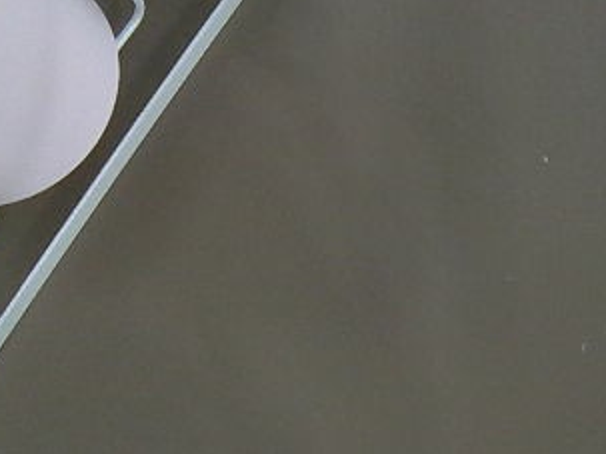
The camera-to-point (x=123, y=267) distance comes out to 356 millimetres.
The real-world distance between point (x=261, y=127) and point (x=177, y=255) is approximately 58 millimetres.
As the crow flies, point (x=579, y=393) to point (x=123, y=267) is 178 millimetres.
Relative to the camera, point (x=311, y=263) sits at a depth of 353 millimetres.
